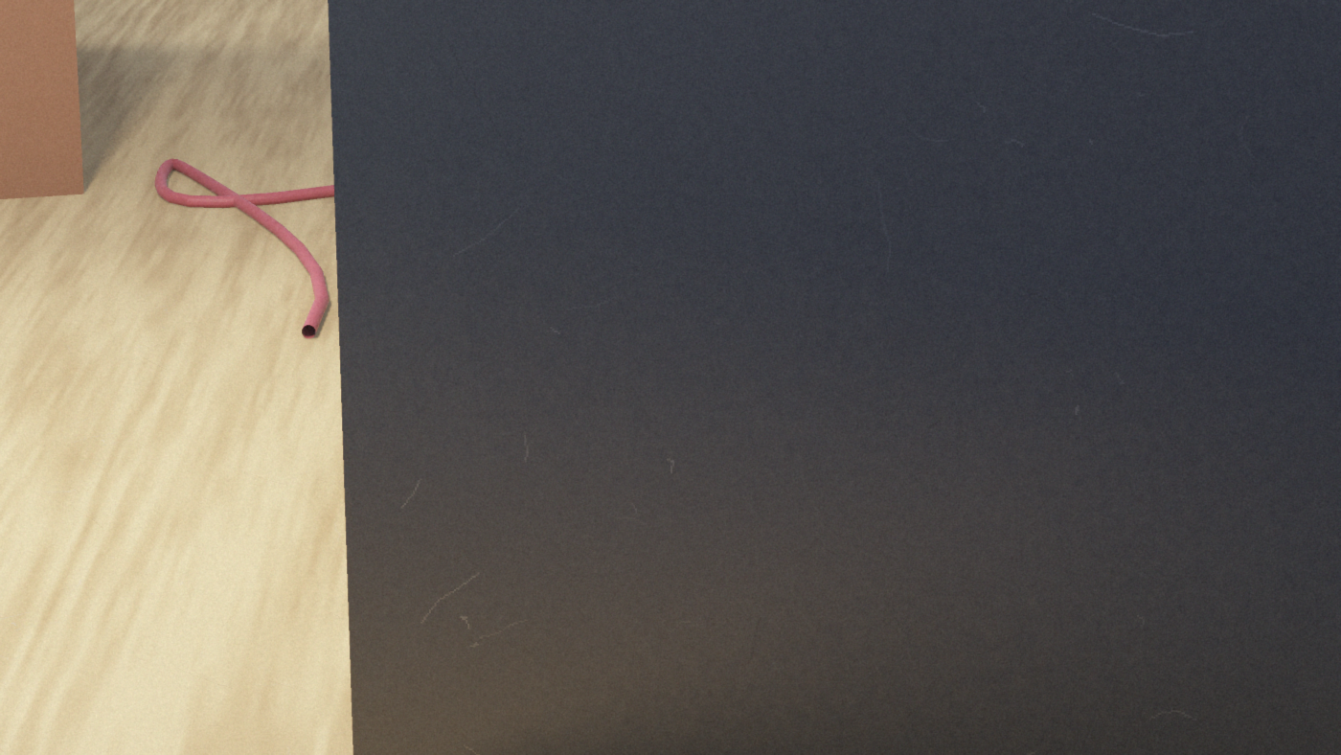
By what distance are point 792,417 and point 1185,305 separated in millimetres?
74

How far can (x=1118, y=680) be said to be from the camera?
61.3cm

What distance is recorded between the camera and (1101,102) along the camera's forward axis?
58.8 centimetres

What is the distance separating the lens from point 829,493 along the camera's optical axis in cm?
61.3

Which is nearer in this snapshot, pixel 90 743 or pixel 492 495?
pixel 492 495

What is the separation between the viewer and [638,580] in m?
0.62

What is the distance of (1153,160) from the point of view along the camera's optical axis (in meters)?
0.59

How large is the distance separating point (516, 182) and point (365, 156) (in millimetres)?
28

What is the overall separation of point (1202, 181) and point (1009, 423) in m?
0.06

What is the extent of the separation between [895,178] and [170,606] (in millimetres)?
233

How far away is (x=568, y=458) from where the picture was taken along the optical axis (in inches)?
24.41

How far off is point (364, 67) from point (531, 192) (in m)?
0.04

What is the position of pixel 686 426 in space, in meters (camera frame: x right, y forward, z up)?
(0.003, 0.615, -0.009)

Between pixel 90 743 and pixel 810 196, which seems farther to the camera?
pixel 90 743

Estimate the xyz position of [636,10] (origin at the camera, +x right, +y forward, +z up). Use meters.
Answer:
(-0.006, 0.597, 0.065)

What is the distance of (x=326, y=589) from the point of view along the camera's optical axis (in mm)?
763

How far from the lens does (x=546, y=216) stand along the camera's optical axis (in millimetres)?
609

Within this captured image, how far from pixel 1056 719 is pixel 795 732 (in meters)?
0.05

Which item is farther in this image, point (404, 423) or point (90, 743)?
point (90, 743)

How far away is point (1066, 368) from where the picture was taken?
0.60 meters

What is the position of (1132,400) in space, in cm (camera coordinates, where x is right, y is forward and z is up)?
(8.3, 60.0, -0.4)
